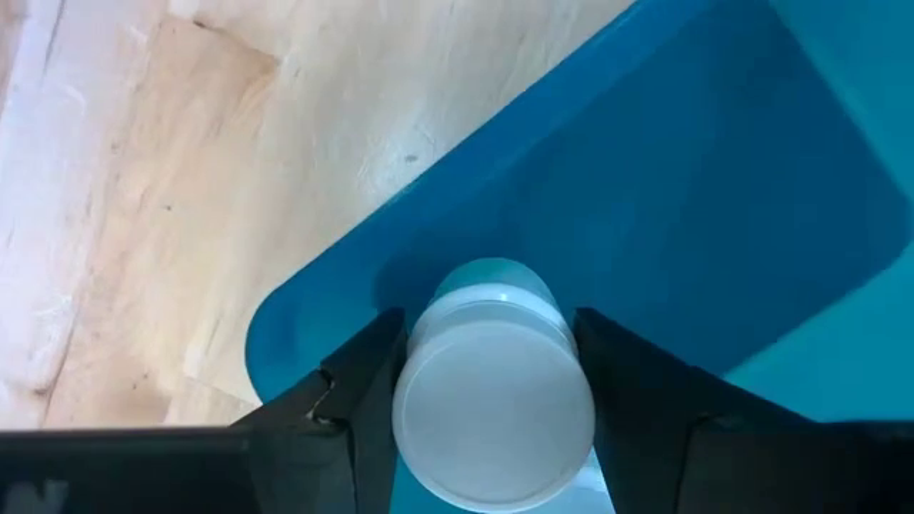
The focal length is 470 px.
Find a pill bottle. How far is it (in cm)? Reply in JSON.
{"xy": [493, 386], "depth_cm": 7.8}
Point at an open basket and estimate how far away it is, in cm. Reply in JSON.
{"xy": [743, 214], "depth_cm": 15.4}
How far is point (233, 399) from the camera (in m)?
0.175
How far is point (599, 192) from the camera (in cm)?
15.6
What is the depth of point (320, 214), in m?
0.163
